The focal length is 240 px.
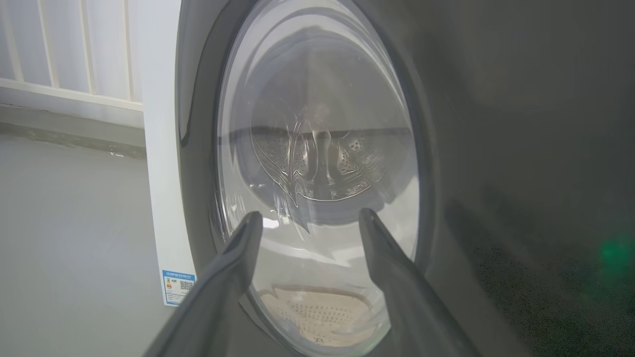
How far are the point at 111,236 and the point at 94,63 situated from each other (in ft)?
2.902

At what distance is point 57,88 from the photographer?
1.096m

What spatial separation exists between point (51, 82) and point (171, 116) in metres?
1.339

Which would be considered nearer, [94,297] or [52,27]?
[94,297]

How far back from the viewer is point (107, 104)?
45.01 inches

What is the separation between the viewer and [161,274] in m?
0.501

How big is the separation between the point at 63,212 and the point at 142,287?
45.7 cm

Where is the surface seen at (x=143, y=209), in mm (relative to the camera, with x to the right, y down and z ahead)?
(-625, 66, 861)

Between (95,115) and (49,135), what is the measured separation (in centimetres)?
21.7

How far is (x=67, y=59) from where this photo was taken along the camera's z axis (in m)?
1.036

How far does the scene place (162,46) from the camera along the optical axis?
31.7 cm

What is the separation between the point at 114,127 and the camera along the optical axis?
4.067 ft

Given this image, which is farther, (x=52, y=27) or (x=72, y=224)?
(x=52, y=27)

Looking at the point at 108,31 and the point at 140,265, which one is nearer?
the point at 140,265

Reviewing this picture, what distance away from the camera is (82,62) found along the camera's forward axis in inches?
41.24

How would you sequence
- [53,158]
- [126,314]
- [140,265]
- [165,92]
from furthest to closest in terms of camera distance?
[53,158], [140,265], [126,314], [165,92]

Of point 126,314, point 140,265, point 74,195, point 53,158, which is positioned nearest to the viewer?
point 126,314

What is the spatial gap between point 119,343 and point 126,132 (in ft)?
3.686

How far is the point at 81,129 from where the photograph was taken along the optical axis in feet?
3.722

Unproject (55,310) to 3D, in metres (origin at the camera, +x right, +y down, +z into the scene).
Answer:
(-0.568, 0.259, 0.495)

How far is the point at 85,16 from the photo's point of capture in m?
0.962

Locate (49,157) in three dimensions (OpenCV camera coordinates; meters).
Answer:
(-1.185, -0.150, 1.016)

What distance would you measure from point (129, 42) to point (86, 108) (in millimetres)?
462
